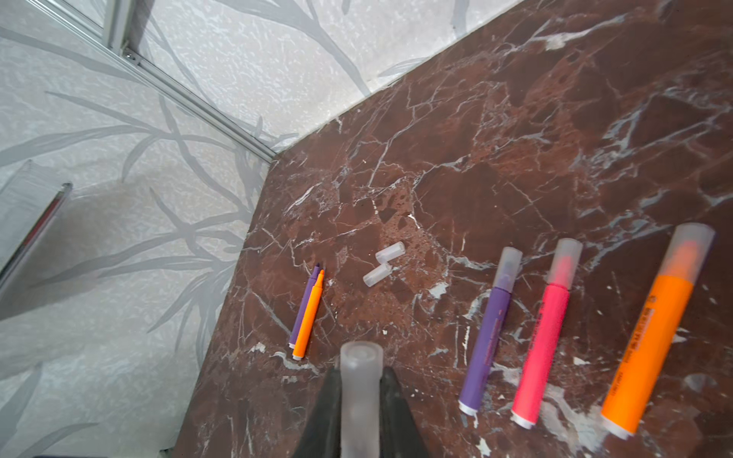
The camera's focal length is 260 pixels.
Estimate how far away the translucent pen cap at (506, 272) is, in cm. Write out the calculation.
Physical span ~ 3.6 cm
Edges: (501, 289), (514, 248)
Apparent span = sqrt((514 - 501)**2 + (289 - 248)**2) = 43 px
Distance = focal length * physical span / apparent span = 260 * 3.6 / 43 = 21.8 cm
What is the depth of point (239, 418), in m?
0.418
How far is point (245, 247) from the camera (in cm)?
66.2
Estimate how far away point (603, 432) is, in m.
0.165
